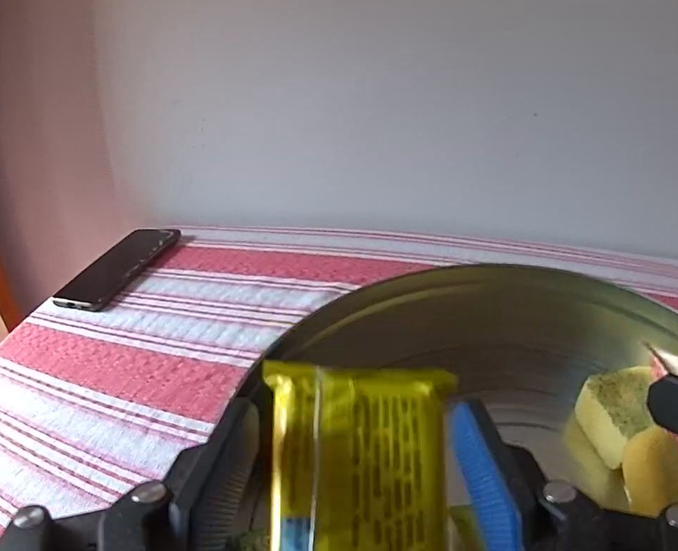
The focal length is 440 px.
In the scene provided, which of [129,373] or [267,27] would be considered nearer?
[129,373]

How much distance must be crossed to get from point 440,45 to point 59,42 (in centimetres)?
48.7

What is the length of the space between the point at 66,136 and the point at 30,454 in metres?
0.469

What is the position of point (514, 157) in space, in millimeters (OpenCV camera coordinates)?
(174, -120, 395)

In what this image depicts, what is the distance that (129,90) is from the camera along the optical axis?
17.75 inches

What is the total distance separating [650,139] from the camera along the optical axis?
0.342 m

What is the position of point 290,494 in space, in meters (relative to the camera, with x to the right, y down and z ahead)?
(-0.012, 0.053, 0.096)

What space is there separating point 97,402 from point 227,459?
8.28 inches

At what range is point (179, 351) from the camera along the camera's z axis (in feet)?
0.951

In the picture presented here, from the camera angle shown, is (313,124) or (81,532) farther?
(313,124)

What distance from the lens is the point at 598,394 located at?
189 mm

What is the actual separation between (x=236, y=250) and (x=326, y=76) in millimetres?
197

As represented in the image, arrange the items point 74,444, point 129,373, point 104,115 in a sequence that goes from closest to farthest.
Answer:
point 74,444, point 129,373, point 104,115

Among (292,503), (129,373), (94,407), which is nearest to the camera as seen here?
(292,503)

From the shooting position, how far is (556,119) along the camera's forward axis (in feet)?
1.197

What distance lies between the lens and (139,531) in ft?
0.195

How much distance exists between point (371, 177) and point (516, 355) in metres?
0.266

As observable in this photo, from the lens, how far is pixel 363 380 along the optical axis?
0.120 m

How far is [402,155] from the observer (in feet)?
1.391

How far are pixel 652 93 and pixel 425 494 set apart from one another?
0.437m

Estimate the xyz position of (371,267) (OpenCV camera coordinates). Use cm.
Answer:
(2.9, -0.8, 38.4)

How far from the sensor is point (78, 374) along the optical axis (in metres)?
0.268
